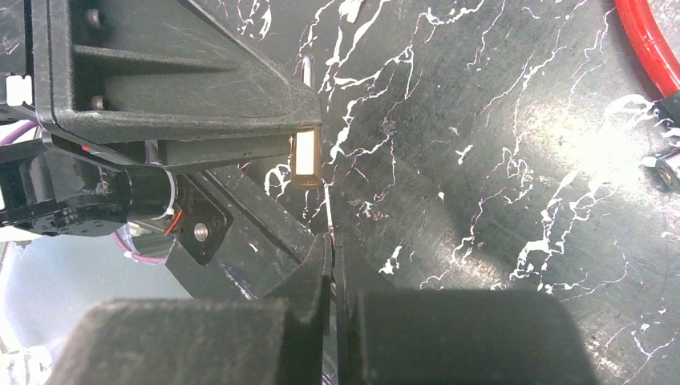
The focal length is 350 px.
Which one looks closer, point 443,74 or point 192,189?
point 443,74

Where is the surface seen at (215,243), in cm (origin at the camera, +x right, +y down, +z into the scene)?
(-13.6, 5.1, 37.5)

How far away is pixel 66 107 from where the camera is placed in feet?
0.33

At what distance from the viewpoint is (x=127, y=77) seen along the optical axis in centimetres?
11.5

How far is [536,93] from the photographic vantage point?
0.23 meters

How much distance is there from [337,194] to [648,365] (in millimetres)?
237

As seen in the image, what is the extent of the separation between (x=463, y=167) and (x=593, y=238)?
9.3 cm

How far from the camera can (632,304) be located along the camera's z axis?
0.699ft

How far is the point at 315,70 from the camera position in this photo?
311 mm

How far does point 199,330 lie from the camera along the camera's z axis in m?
0.04

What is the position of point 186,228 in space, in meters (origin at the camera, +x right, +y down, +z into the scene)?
(-0.175, 0.037, 0.394)

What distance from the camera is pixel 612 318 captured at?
218 millimetres

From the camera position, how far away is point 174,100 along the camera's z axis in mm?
117

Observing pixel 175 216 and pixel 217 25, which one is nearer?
pixel 217 25

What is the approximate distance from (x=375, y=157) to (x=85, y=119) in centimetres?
21.3

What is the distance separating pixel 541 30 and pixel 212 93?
22.1cm

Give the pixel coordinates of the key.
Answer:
(329, 210)

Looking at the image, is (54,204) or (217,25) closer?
(217,25)
